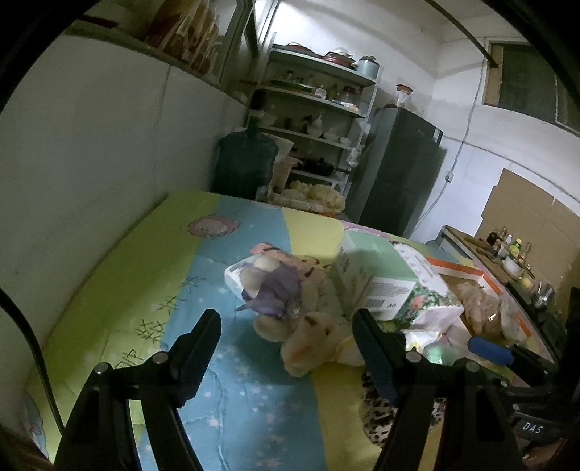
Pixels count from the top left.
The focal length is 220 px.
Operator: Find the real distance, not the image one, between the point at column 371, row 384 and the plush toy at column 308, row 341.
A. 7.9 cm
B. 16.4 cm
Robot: A. 7.9 cm
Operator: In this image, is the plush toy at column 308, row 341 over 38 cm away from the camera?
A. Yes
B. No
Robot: B. No
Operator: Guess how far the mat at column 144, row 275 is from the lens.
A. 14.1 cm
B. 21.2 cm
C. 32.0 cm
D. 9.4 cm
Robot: B. 21.2 cm
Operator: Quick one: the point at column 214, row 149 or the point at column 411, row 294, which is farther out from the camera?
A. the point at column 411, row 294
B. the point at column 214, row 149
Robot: B. the point at column 214, row 149
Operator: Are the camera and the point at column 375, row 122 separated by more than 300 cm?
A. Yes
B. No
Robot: B. No
